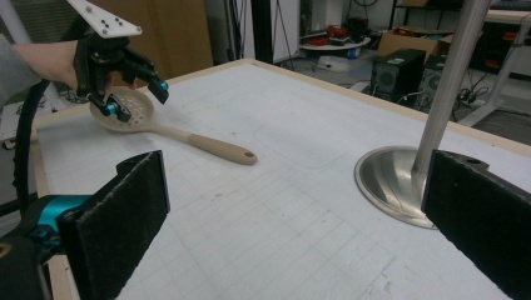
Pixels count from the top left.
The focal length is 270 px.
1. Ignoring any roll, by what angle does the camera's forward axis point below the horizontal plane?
34°
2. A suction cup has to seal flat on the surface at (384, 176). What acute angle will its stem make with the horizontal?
88°
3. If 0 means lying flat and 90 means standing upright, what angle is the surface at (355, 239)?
0°
